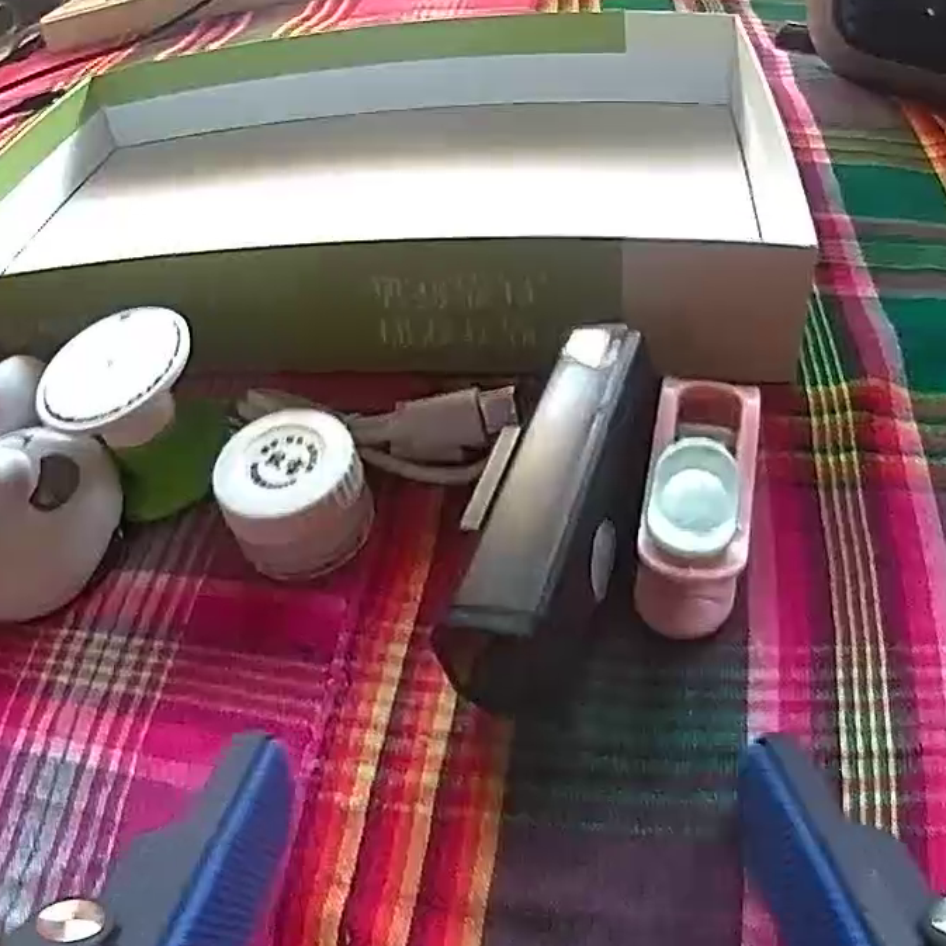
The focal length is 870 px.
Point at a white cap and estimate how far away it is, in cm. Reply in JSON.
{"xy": [290, 485], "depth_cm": 14.8}
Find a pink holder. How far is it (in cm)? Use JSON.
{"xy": [697, 506], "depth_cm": 13.2}
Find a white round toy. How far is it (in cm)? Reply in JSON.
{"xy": [28, 523], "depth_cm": 15.1}
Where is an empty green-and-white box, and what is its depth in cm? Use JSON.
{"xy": [398, 175], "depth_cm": 25.0}
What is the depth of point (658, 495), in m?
0.134
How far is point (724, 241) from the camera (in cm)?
15.1
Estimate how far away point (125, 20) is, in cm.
43.5
